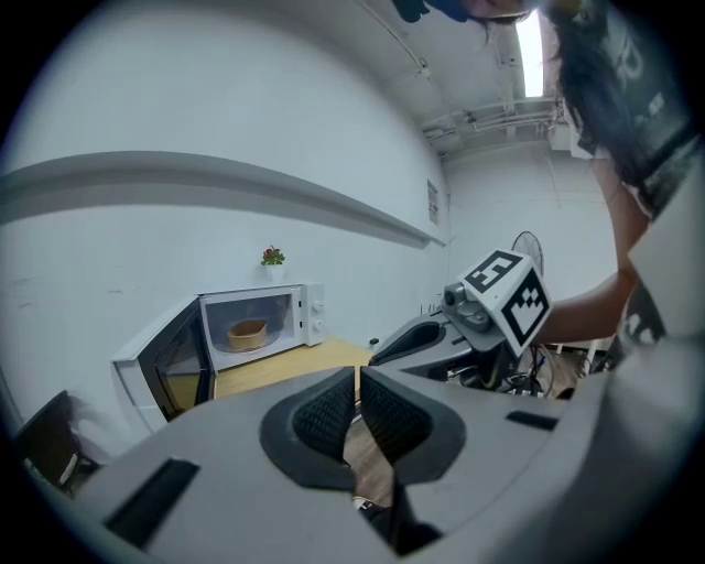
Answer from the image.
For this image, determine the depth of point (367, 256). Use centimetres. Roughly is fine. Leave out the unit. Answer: 132
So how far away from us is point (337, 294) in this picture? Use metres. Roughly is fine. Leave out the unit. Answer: 1.13
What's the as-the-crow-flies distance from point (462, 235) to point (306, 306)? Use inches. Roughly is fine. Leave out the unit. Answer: 106
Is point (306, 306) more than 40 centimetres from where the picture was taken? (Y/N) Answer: Y
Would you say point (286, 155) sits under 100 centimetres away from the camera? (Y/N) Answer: Y
